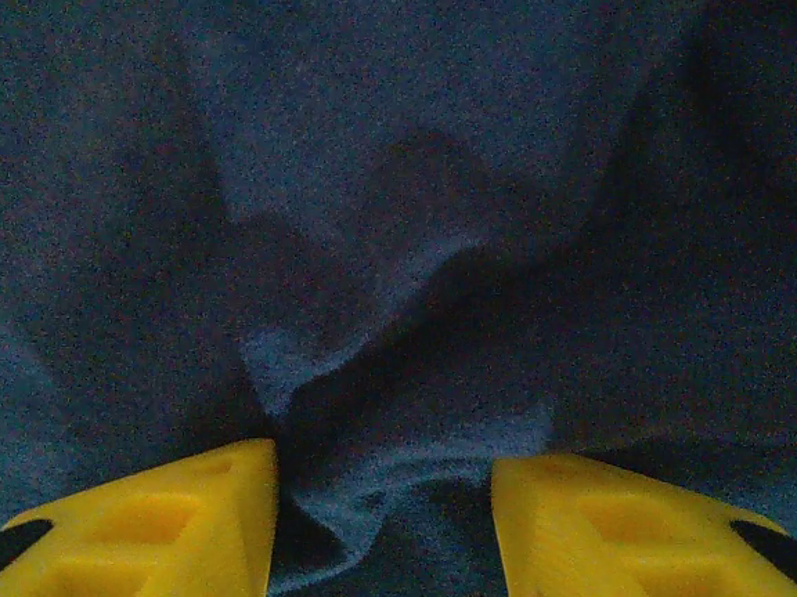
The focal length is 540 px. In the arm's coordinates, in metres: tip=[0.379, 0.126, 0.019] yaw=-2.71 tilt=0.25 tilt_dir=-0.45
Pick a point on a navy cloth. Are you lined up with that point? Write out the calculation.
Navy cloth: at (418, 209)
Where the gripper would land: (388, 464)
Error right in the picture ≈ 0.005 m
Error up in the picture ≈ 0.044 m
Picture right, in the arm's axes = (cos(yaw), sin(yaw)) = (cos(-2.71), sin(-2.71)) = (-0.908, -0.418)
Picture up, in the arm's axes = (-sin(yaw), cos(yaw)) = (0.418, -0.908)
Move = error right * picture right + error up * picture up = 0.005 * (-0.908, -0.418) + 0.044 * (0.418, -0.908) = (0.014, -0.042) m
New position = tip + move = (0.379, 0.126) + (0.014, -0.042) = (0.393, 0.084) m
Length of the move = sqrt(0.014^2 + (-0.042)^2) = 0.044 m
Lined up (within 0.02 m)? 0.044 >= 0.02, so no
